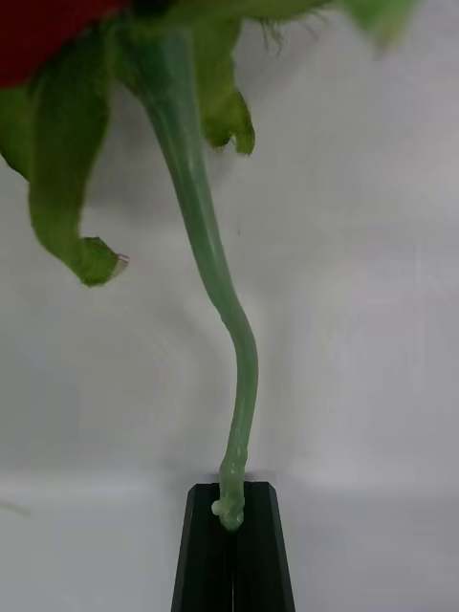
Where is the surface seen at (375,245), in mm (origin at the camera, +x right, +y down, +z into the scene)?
(33, -13, 81)

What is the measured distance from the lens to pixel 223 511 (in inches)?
3.54

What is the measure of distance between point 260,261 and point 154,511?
0.270 ft

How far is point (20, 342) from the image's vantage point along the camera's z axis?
0.093m

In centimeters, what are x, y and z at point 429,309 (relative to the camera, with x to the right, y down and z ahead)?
(4.7, 0.0, 8.6)

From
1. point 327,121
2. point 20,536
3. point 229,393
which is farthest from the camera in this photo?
point 20,536

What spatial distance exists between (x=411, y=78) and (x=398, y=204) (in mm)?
23

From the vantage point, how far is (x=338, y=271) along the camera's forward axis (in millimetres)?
84

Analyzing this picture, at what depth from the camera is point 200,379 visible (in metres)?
0.095

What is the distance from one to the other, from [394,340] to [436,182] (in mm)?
36

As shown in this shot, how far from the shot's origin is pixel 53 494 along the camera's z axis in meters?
0.111

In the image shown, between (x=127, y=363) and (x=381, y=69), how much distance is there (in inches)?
3.28

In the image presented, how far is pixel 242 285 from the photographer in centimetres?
8.6

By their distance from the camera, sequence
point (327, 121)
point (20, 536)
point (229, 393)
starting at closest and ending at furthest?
point (327, 121), point (229, 393), point (20, 536)

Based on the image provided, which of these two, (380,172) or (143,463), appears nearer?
(380,172)

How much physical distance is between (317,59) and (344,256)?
39 millimetres

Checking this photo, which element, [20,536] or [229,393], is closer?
[229,393]

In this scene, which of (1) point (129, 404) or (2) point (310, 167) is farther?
(1) point (129, 404)

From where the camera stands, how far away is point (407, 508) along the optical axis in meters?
0.108

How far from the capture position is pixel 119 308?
9.0cm

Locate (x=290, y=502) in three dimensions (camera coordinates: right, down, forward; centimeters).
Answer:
(1.9, 5.7, 10.9)

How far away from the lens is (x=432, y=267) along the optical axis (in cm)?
8.3

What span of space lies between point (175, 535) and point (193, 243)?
9.1 centimetres
